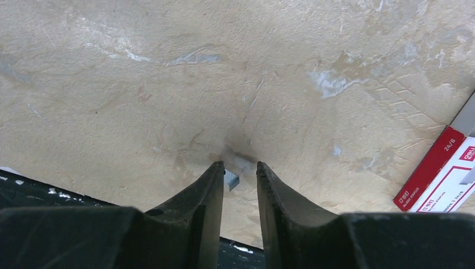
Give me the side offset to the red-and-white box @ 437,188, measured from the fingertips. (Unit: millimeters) right by 132 mm
